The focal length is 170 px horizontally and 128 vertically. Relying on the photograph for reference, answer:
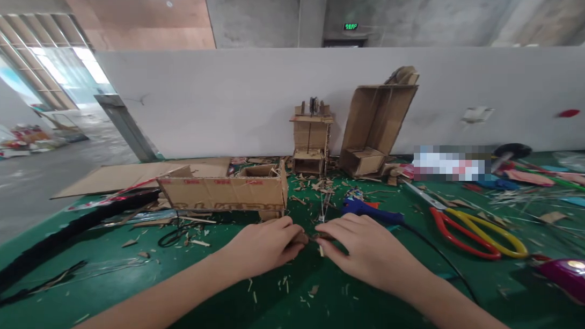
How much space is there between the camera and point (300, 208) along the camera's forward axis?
38.0 centimetres

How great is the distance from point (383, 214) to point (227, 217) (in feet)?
1.012

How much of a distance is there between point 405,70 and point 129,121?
722mm

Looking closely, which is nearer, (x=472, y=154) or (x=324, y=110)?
(x=324, y=110)

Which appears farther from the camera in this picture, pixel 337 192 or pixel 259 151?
pixel 259 151

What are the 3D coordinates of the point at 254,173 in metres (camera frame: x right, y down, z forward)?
(-0.083, 0.025, 0.358)

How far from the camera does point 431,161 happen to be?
53.7 centimetres

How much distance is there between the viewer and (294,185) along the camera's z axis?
1.520 ft

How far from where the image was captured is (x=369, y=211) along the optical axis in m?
0.341

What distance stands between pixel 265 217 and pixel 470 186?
55.5cm

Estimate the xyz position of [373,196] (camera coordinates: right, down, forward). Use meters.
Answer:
(0.198, 0.104, 0.428)

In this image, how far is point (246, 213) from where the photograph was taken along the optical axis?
14.30 inches

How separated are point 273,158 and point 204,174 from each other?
0.242 metres

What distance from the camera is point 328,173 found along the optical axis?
1.734 feet

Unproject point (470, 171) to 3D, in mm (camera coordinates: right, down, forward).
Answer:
(499, 25, 504)

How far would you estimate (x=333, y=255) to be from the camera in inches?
9.09

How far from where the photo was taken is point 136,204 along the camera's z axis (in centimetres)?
35.1

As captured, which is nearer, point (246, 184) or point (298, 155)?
point (246, 184)

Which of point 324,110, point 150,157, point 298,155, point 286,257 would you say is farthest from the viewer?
point 150,157

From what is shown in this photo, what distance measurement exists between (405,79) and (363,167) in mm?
260

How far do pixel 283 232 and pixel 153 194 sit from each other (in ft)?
1.066

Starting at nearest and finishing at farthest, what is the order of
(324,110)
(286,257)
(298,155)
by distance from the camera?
(286,257) < (324,110) < (298,155)

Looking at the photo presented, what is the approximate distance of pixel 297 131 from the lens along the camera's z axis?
0.488m
